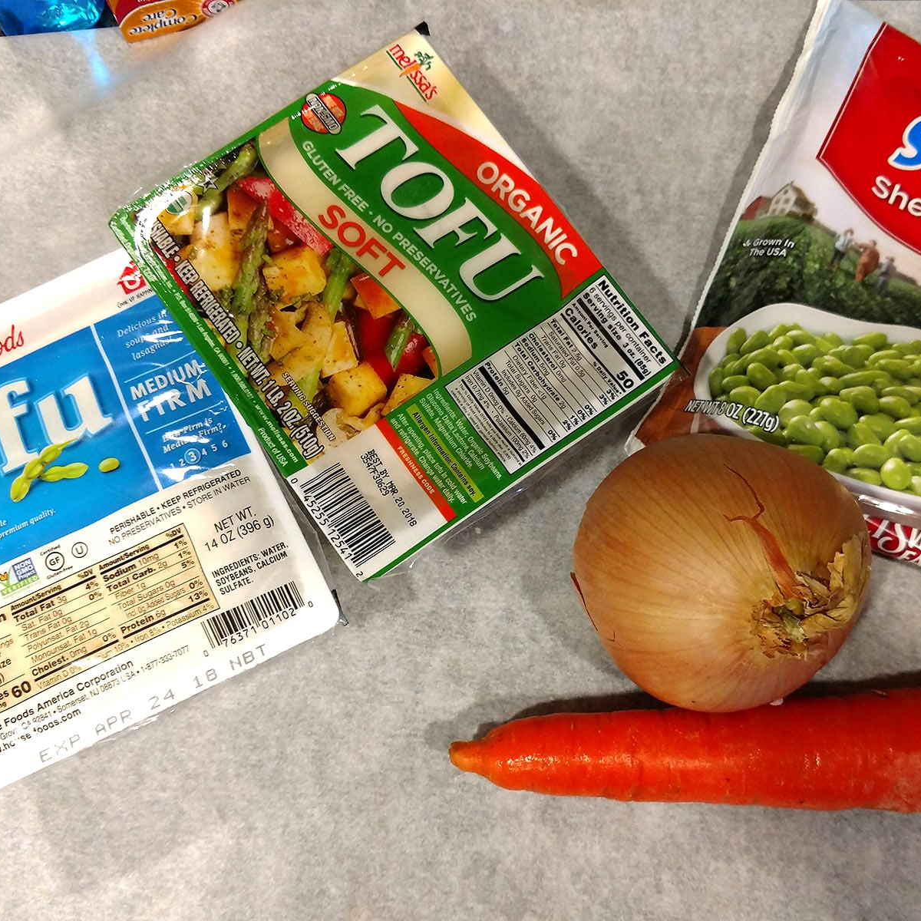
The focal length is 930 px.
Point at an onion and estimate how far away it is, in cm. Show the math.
Pixel: (720, 570)
Edge pixels: (574, 556), (866, 582)
Apparent size = sqrt((866 - 574)^2 + (582 - 556)^2) = 293 px
Real size ≈ 8.0 cm
Distance = focal length * real size / apparent size = 930 * 8.0 / 293 = 25.4 cm
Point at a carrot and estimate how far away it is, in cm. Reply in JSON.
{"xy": [871, 751], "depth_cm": 31.2}
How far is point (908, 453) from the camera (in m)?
0.29
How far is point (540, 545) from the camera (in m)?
0.34
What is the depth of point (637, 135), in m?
0.35
